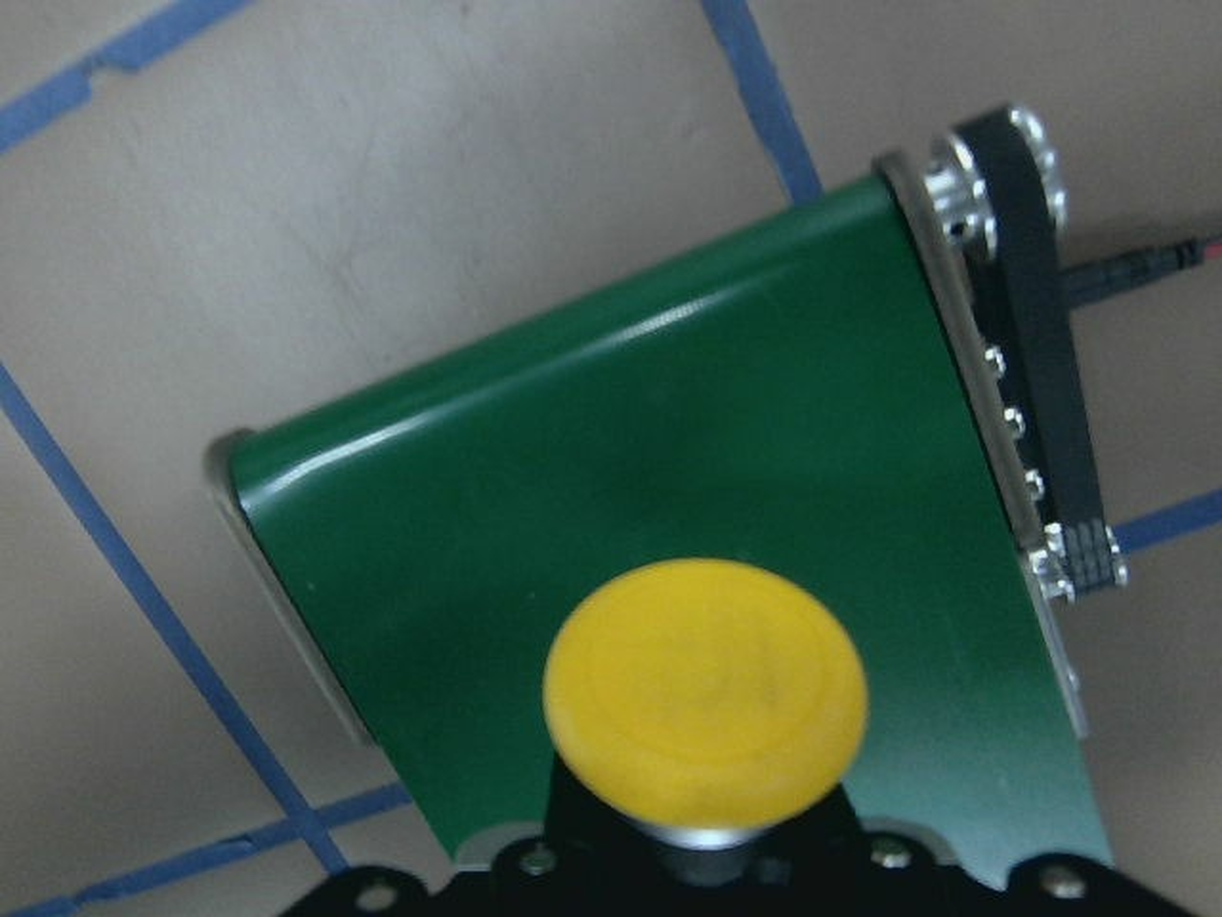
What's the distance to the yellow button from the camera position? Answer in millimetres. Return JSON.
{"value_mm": 127}
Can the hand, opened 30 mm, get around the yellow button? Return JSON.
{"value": false}
